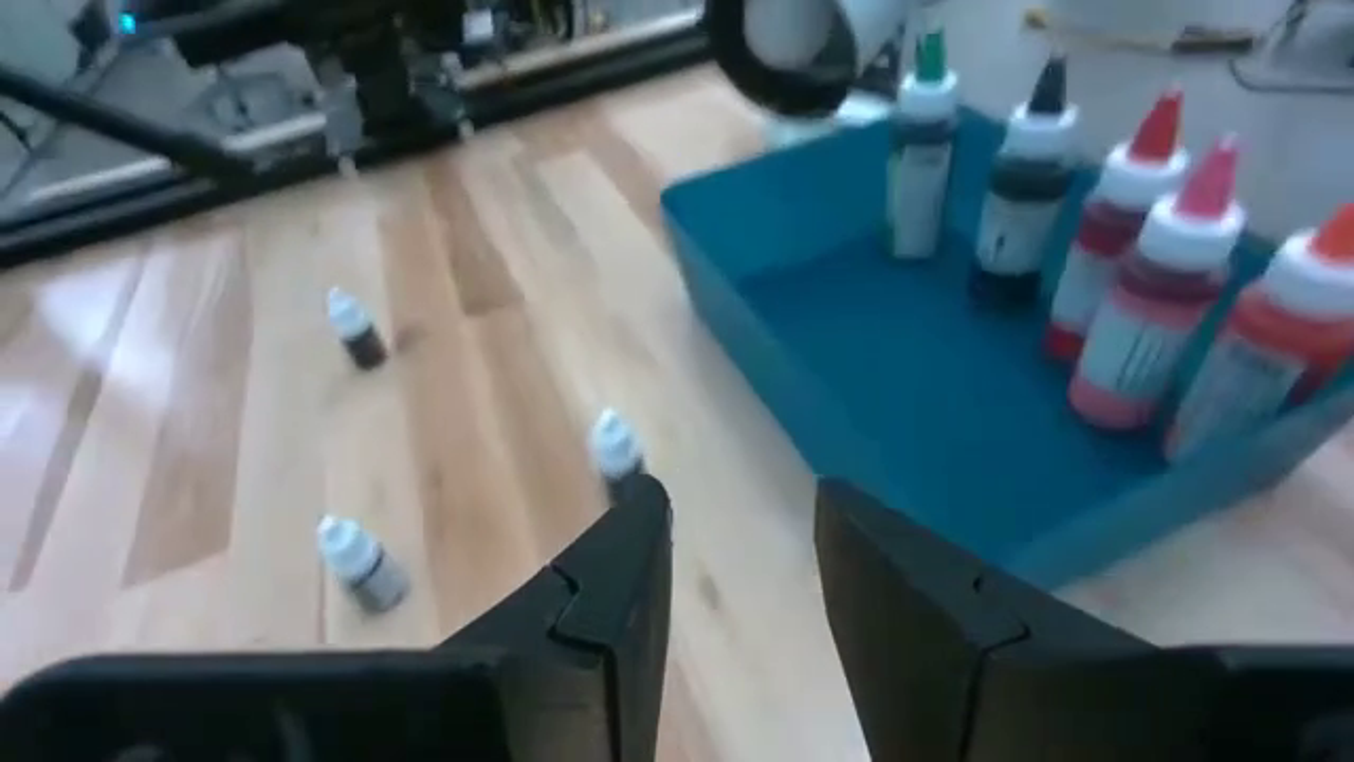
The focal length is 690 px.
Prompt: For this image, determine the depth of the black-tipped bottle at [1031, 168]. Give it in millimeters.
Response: About 311 mm

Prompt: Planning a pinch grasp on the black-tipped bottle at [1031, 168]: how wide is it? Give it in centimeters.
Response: About 3.6 cm

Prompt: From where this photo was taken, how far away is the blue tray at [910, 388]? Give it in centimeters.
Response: About 32.9 cm

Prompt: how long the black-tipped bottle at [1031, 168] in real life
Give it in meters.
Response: About 0.118 m

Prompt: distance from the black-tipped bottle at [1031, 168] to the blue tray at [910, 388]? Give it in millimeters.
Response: About 113 mm

